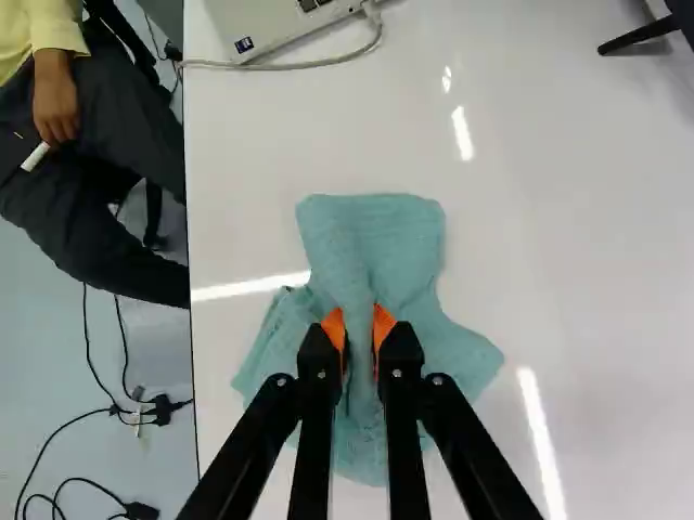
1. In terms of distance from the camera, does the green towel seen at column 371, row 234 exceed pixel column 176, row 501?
no
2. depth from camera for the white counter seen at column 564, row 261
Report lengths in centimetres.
about 21.5 cm
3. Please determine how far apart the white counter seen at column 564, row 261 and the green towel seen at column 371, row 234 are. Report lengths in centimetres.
about 16.5 cm
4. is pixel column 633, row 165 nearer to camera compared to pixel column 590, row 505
no
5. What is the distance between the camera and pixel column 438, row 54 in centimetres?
about 26.7 cm
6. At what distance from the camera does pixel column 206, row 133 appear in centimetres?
about 27.2 cm
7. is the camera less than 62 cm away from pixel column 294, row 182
yes
